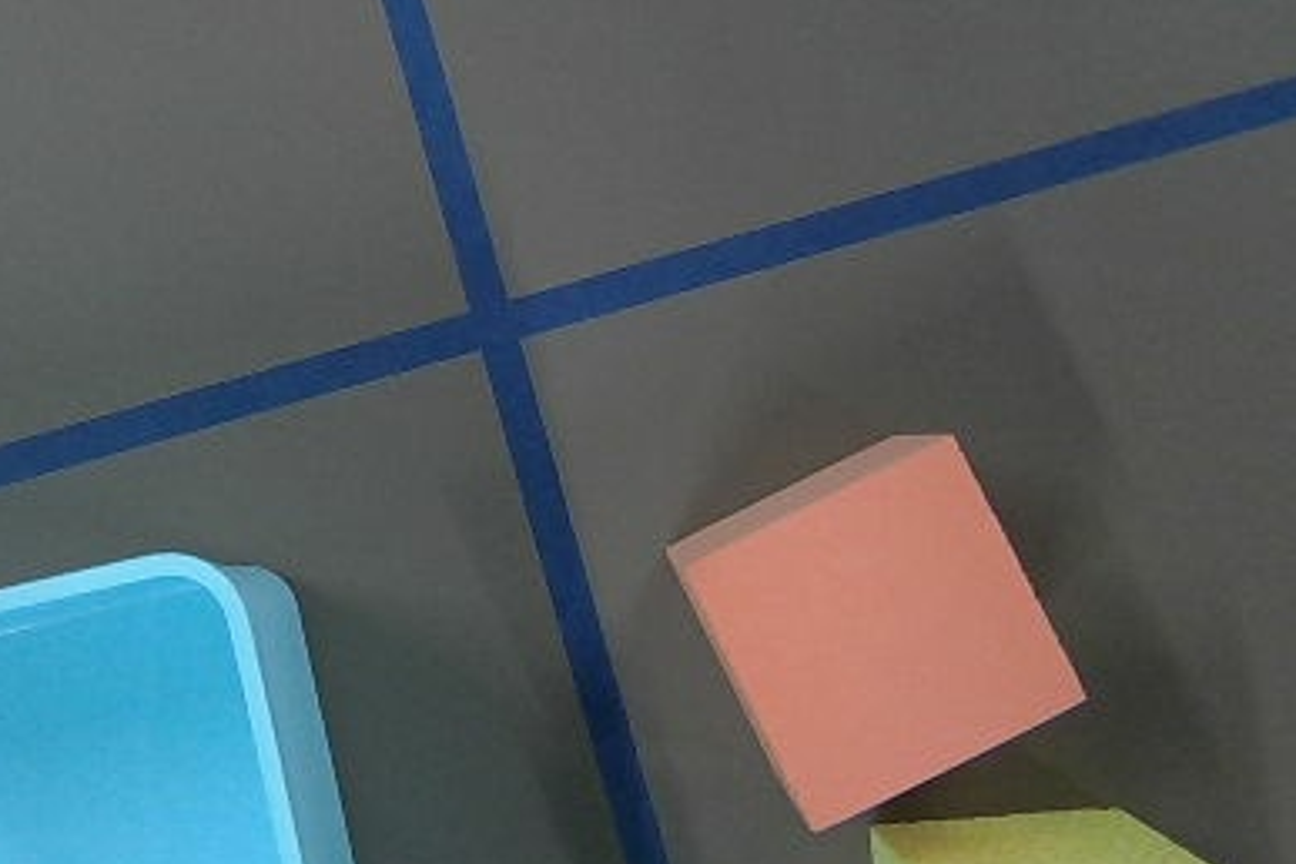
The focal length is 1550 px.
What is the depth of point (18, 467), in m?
0.39
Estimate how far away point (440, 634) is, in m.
0.38
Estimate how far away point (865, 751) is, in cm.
31.5
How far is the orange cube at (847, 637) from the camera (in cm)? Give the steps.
True size ≈ 6.3 cm
Edge pixels: (737, 693), (1013, 555)
Size in the image = sqrt((1013 - 737)^2 + (693 - 555)^2) = 309 px
Distance = focal length * true size / size in the image = 1550 * 6.3 / 309 = 31.6 cm
